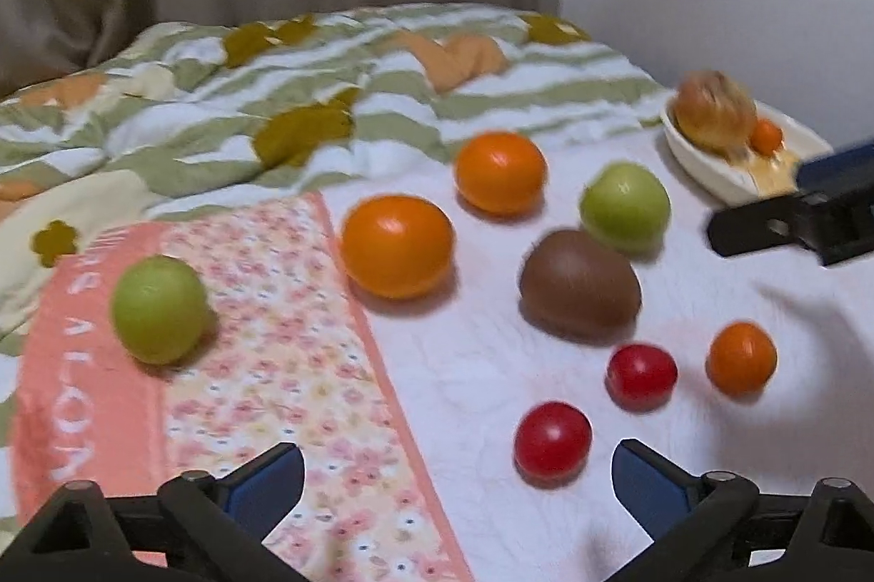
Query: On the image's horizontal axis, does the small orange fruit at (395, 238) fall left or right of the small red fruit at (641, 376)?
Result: Left
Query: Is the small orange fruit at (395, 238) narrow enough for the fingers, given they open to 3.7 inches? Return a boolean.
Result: True
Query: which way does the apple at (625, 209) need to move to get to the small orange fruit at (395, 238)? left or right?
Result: Left
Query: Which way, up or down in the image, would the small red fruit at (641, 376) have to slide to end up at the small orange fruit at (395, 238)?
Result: Up
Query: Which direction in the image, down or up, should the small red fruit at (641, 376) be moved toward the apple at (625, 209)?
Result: Up
